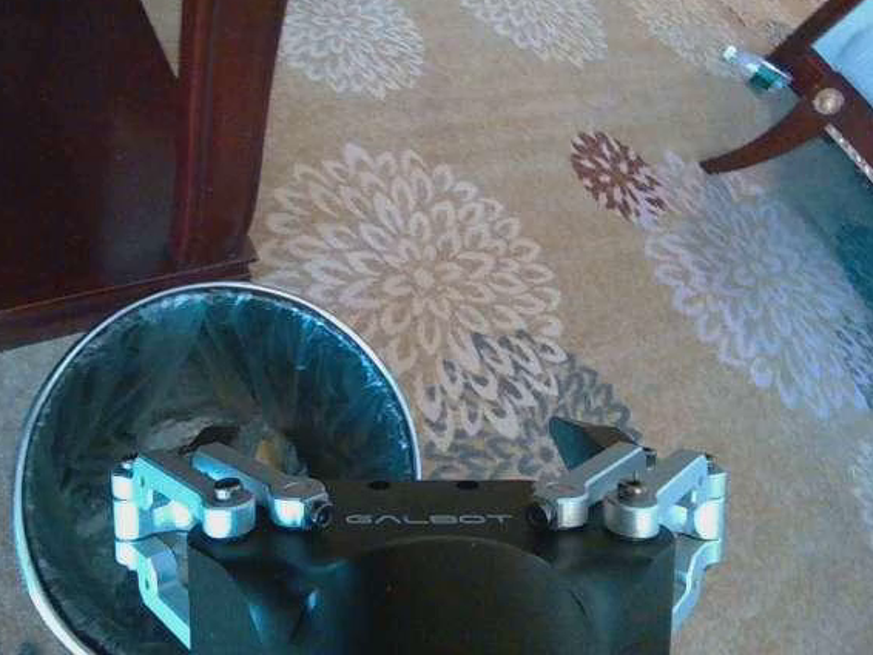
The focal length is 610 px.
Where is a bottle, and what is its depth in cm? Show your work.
Location: (764, 76)
Endpoints: (723, 52), (782, 88)
Size in pixels = sqrt((782 - 723)^2 + (88 - 52)^2) = 69 px
True size: about 17.1 cm
Distance = focal length * true size / size in pixels = 610 * 17.1 / 69 = 151.2 cm
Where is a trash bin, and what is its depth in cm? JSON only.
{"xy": [242, 366], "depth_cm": 45.7}
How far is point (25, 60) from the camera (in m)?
0.634
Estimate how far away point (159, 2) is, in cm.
84.1
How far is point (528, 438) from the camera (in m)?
0.736
